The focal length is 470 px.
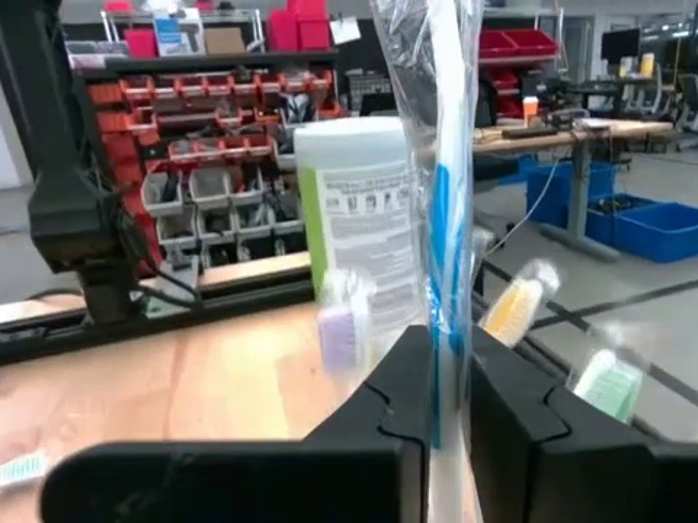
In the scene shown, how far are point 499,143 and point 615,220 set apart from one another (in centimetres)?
104.3

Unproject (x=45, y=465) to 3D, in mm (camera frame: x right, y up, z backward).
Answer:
(-213, -144, -352)

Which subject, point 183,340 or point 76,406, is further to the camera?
point 183,340

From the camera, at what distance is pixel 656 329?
1885 mm

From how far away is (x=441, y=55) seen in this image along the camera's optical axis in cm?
8.9

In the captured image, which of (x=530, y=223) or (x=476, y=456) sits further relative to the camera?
(x=530, y=223)

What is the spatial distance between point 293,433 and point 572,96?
3.176 metres

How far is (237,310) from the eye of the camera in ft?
1.836

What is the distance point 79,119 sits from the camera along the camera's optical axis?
1.612 ft

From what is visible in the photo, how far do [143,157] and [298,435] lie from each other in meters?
2.106

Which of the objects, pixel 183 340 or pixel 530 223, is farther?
pixel 530 223

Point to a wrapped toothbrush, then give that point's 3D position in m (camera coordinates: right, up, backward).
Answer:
[438,175], at (0.018, 0.017, -0.092)

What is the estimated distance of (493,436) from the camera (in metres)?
0.072

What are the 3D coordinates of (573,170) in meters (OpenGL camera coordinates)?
(1.341, 0.544, -2.695)

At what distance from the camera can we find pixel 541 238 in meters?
3.033

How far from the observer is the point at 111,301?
527mm

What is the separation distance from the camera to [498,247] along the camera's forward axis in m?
2.977

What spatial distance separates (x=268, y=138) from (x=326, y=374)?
71.07 inches
